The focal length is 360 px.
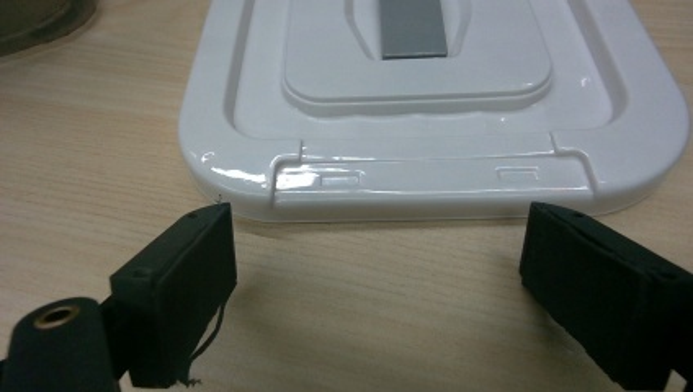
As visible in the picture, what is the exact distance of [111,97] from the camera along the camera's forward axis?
150mm

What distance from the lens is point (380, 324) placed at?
9.7 cm

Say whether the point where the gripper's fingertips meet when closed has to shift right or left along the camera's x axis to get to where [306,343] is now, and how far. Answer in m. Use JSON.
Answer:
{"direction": "left", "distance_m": 0.020}

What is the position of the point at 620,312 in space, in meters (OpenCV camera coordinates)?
(0.048, 0.020, 0.062)

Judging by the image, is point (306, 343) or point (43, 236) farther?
point (43, 236)

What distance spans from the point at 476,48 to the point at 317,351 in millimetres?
118

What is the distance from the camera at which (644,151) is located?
4.13 inches

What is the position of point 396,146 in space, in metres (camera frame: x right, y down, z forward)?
(0.016, -0.016, 0.113)

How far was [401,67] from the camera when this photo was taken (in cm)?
12.9

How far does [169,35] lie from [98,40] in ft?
0.12

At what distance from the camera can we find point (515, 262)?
10.3 centimetres

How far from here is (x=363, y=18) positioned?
145 mm

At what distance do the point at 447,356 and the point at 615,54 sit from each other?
4.73 inches

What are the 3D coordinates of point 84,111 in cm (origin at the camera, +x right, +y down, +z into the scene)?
(-10.9, -3.5, 14.6)

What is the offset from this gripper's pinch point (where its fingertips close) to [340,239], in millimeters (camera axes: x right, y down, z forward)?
(-10, 5, -2)

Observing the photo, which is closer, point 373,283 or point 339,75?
point 373,283

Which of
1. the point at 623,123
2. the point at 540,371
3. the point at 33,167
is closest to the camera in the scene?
the point at 540,371

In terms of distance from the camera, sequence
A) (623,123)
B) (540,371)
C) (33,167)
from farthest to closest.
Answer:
(33,167) > (623,123) > (540,371)

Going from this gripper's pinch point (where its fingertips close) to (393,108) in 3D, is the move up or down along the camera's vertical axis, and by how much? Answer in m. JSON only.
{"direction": "up", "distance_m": 0.039}

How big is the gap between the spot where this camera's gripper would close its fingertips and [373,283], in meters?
0.02

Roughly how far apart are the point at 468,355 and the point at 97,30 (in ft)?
0.70

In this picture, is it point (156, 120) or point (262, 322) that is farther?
point (156, 120)

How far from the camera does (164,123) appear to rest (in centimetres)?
14.1

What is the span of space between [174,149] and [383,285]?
93 mm

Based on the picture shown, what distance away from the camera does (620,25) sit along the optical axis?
13.2cm

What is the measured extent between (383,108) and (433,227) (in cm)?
4.5

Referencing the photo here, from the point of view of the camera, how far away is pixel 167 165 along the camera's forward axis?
0.427 feet
